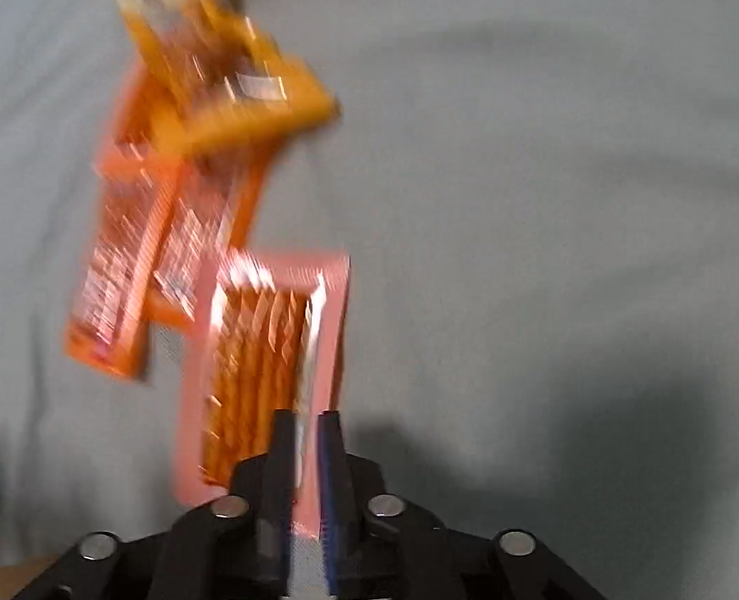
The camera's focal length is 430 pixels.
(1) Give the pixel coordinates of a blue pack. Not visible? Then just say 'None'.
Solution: None
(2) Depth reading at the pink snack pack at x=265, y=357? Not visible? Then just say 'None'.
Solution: 0.168 metres
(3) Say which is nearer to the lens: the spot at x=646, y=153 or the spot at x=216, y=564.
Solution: the spot at x=216, y=564
